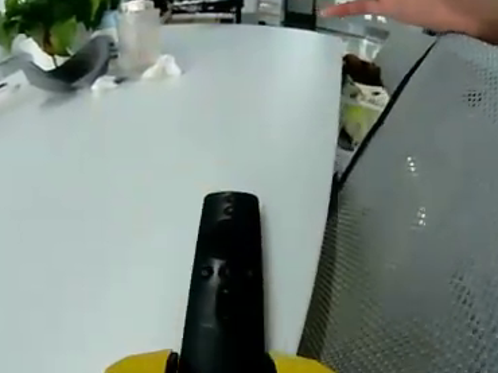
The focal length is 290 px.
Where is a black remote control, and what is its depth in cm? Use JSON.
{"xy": [224, 354], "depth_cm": 10.3}
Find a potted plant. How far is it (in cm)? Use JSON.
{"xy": [55, 6], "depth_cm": 34.8}
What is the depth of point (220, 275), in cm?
12.3
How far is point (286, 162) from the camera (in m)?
0.251
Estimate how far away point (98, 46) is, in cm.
44.4
